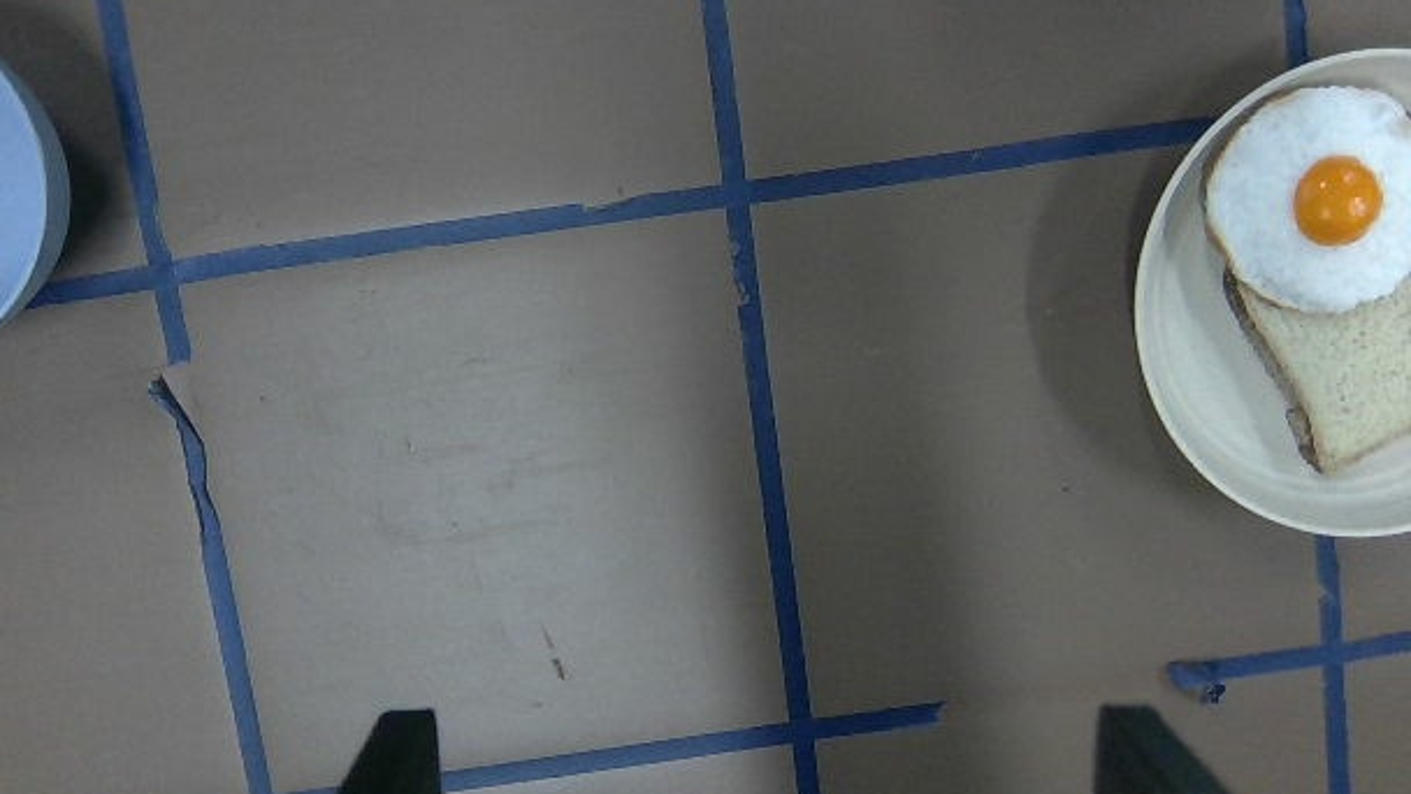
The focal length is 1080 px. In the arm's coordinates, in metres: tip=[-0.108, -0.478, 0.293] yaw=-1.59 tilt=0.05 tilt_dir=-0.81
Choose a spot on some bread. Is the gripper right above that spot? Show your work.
Bread: at (1342, 367)
Where the gripper would land: (686, 428)
Gap right in the picture ≈ 0.273 m
Gap up in the picture ≈ 0.021 m
Picture right, in the arm's axes = (cos(yaw), sin(yaw)) = (cos(-1.59), sin(-1.59)) = (-0.019, -1.000)
Picture up, in the arm's axes = (-sin(yaw), cos(yaw)) = (1.000, -0.019)
Move = gap right × picture right + gap up × picture up = 0.273 × (-0.019, -1.000) + 0.021 × (1.000, -0.019) = (0.016, -0.273) m
New position = tip + move = (-0.108, -0.478) + (0.016, -0.273) = (-0.092, -0.751) m
Distance to move = √(0.016² + (-0.273)²) = 0.273 m
Lined up (within 0.02 m)? 0.273 ≥ 0.02, so no
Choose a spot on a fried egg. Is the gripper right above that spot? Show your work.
Fried egg: at (1310, 182)
Where the gripper would land: (686, 428)
Gap right in the picture ≈ 0.247 m
Gap up in the picture ≈ 0.097 m
Picture right, in the arm's axes = (cos(yaw), sin(yaw)) = (cos(-1.59), sin(-1.59)) = (-0.019, -1.000)
Picture up, in the arm's axes = (-sin(yaw), cos(yaw)) = (1.000, -0.019)
Move = gap right × picture right + gap up × picture up = 0.247 × (-0.019, -1.000) + 0.097 × (1.000, -0.019) = (0.092, -0.249) m
New position = tip + move = (-0.108, -0.478) + (0.092, -0.249) = (-0.016, -0.727) m
Distance to move = √(0.092² + (-0.249)²) = 0.265 m
Lined up (within 0.02 m)? 0.265 ≥ 0.02, so no
